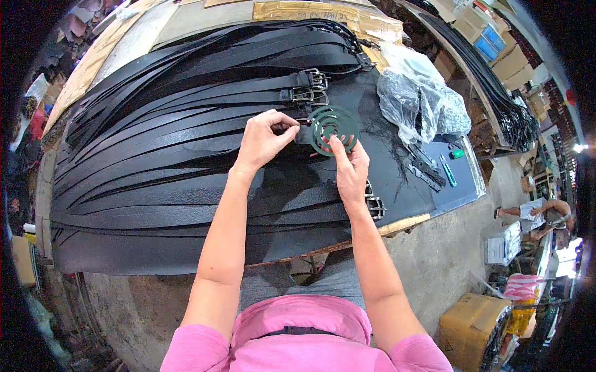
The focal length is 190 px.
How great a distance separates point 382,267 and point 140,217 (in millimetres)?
509

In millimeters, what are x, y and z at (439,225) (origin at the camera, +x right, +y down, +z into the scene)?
(1143, 255, 1229)

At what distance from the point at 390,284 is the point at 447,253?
4.637ft

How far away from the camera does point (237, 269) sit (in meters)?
0.295

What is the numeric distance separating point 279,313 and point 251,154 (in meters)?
0.286

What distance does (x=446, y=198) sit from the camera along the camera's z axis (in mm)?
416

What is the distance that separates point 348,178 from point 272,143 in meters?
0.132

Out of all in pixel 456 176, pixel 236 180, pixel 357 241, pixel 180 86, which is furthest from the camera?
pixel 456 176

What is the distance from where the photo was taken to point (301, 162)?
1.241 ft

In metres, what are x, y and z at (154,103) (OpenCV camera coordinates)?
(-0.369, -0.234, 0.343)

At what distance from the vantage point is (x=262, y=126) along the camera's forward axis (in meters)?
0.280

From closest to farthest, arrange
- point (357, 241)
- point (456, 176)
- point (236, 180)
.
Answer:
point (236, 180), point (357, 241), point (456, 176)

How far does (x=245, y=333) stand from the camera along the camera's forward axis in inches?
11.54

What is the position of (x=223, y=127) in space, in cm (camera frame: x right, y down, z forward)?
(-16.7, -14.7, 37.9)

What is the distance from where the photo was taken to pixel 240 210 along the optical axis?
28.9 centimetres

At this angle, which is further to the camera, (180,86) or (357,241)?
(180,86)

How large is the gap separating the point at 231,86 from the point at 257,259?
385 millimetres

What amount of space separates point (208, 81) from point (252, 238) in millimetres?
379

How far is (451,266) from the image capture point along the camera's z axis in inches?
45.89

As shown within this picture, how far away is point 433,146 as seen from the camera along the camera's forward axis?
17.57 inches

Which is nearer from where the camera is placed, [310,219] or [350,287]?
[310,219]

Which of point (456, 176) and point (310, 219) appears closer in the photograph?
point (310, 219)

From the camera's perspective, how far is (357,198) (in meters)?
0.297
